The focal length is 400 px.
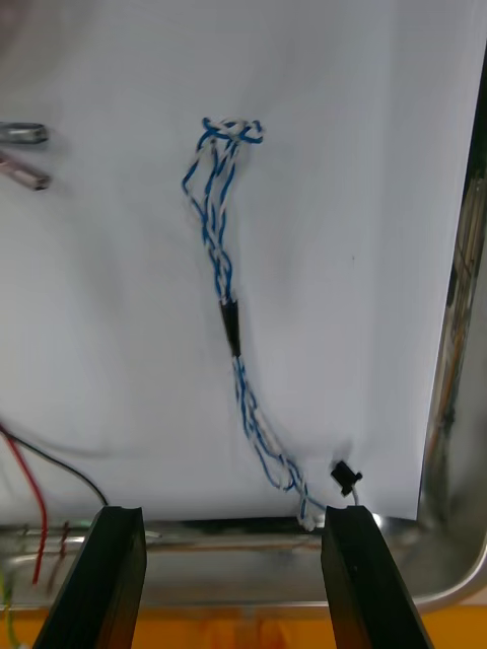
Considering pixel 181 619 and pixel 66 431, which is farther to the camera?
pixel 181 619

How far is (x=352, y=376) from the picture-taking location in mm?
148

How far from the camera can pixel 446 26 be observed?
0.337 feet

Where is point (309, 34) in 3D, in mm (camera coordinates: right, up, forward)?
(20, 76, 104)

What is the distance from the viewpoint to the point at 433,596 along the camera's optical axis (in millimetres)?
156

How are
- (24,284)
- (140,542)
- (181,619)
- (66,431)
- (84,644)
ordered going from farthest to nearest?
(181,619)
(66,431)
(24,284)
(140,542)
(84,644)

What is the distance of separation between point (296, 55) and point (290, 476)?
0.150 metres

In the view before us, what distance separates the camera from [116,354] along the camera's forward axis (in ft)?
0.478

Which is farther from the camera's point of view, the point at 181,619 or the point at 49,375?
the point at 181,619

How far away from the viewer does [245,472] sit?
0.168 m

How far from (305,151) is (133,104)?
0.051 meters

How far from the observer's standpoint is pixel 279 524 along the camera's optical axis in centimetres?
17.8

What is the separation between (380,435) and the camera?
15.9 cm

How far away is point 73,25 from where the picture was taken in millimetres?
104

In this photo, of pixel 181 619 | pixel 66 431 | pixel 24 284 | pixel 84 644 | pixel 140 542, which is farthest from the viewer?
pixel 181 619

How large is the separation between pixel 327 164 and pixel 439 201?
37 mm

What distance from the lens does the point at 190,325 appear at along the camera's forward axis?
14.0cm

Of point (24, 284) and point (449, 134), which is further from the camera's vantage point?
point (24, 284)

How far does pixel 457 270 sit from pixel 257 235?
0.066 meters

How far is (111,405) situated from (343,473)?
0.098 metres

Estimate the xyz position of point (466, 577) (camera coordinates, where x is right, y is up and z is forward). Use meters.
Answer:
(0.088, -0.096, 0.150)

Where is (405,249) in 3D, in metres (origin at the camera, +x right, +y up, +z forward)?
(0.055, 0.024, 0.128)

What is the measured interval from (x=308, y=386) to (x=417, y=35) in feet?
0.365
